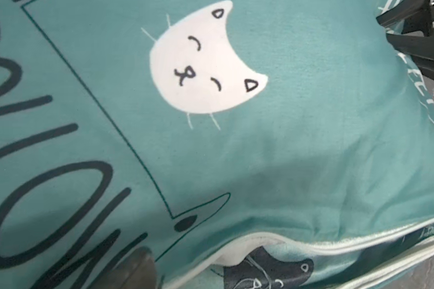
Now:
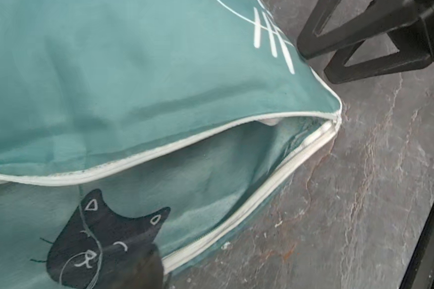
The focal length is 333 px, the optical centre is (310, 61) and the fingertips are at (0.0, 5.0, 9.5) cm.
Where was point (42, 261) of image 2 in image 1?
[222, 275]
